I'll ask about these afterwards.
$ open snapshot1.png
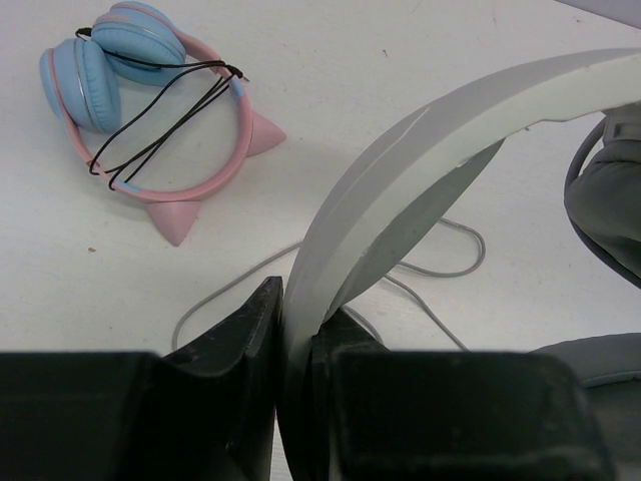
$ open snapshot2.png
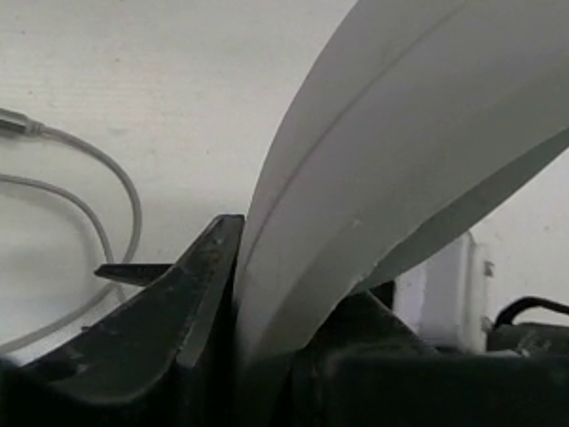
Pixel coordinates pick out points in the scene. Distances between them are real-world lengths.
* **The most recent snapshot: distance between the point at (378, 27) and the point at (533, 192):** 61 centimetres.
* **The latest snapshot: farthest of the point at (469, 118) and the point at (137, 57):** The point at (137, 57).
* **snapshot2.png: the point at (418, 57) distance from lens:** 8 centimetres.
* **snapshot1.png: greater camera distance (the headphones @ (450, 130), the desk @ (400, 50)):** The desk.
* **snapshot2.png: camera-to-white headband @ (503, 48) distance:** 7 centimetres.
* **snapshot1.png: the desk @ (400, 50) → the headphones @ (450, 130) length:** 48 centimetres.
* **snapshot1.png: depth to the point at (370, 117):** 47 centimetres.
